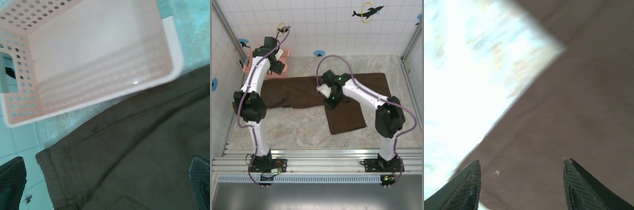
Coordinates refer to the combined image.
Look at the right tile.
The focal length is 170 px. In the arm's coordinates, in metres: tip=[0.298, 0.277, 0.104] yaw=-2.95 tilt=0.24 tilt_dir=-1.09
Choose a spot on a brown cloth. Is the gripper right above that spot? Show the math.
Brown cloth: at (587, 100)
Going straight down, the gripper lands at: (528, 117)
Offset right in the picture ≈ 0.064 m
Offset up in the picture ≈ 0.019 m
Picture right, in the arm's axes = (cos(yaw), sin(yaw)) = (cos(-2.95), sin(-2.95)) = (-0.982, -0.190)
Picture up, in the arm's axes = (-sin(yaw), cos(yaw)) = (0.190, -0.982)
Move = offset right * picture right + offset up * picture up = 0.064 * (-0.982, -0.190) + 0.019 * (0.190, -0.982) = (-0.059, -0.031) m
Goal = tip + move = (0.298, 0.277) + (-0.059, -0.031) = (0.239, 0.246) m
Distance to move = sqrt((-0.059)^2 + (-0.031)^2) = 0.067 m
Lined up (within 0.02 m)? 0.067 >= 0.02, so no
